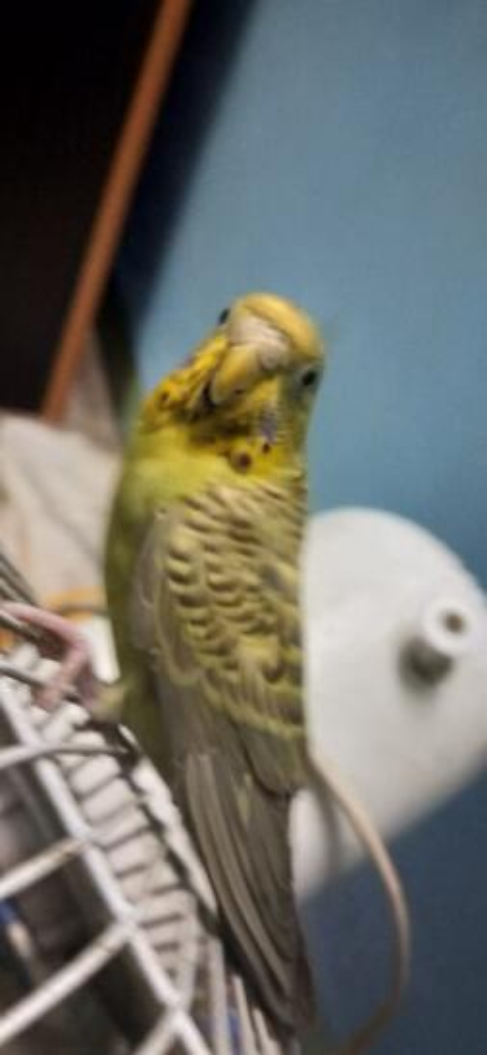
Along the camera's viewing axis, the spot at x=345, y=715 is 20.8 inches out.
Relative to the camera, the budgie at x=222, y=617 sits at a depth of 17.6 inches.
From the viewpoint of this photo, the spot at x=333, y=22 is 25.9 inches away.
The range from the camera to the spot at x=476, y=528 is 23.1 inches.
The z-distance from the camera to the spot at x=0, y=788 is 13.9 inches.
